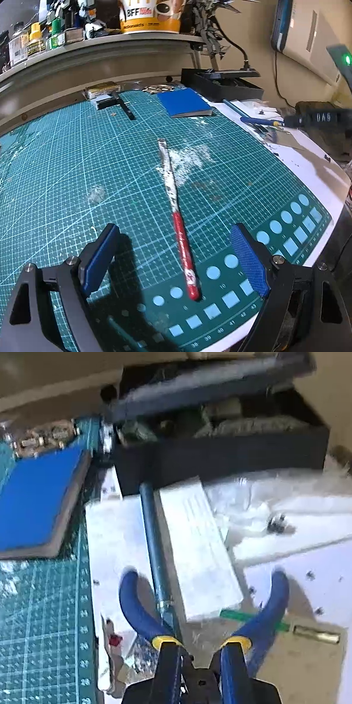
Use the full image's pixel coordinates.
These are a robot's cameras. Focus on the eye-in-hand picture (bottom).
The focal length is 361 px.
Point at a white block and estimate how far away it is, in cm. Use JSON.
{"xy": [201, 549], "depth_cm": 20.6}
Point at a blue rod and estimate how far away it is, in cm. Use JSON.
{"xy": [154, 544], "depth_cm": 20.6}
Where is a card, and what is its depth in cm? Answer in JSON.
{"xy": [312, 672], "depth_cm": 16.0}
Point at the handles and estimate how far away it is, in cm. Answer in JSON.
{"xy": [137, 605], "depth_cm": 16.6}
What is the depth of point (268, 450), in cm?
22.5
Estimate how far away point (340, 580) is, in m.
0.194
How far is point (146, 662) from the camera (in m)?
0.166
